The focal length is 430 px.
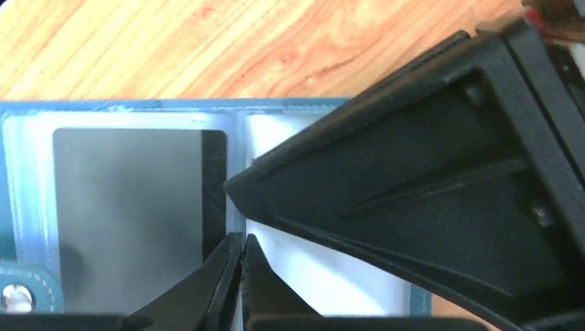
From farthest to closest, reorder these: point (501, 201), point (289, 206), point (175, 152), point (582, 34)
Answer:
1. point (175, 152)
2. point (289, 206)
3. point (501, 201)
4. point (582, 34)

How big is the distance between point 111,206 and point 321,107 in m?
0.082

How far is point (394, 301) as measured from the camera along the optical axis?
178 mm

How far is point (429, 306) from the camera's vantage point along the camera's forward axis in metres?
0.180

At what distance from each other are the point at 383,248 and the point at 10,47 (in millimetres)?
128

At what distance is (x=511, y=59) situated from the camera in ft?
0.268

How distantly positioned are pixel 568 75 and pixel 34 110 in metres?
0.142

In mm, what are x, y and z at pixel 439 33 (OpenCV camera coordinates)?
(55, -49, 168)

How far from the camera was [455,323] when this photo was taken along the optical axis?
3.5 centimetres

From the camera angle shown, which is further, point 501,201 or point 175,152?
point 175,152

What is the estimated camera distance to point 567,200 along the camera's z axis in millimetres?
85

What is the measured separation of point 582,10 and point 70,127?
138 mm

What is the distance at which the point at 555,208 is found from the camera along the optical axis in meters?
0.088

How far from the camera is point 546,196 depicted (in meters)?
0.088

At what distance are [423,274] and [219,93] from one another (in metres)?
0.087

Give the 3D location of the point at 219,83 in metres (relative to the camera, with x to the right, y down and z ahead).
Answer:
(-0.025, -0.028, 0.148)

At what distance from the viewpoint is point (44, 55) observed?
0.132 metres

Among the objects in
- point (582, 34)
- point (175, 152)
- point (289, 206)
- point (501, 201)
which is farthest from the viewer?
point (175, 152)

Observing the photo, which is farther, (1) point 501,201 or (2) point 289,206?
(2) point 289,206

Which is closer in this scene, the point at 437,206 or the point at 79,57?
the point at 437,206

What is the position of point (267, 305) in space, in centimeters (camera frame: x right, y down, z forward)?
(-0.5, 2.8, 8.3)

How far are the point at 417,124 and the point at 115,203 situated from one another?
0.333 feet

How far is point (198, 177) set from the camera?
14.9 cm
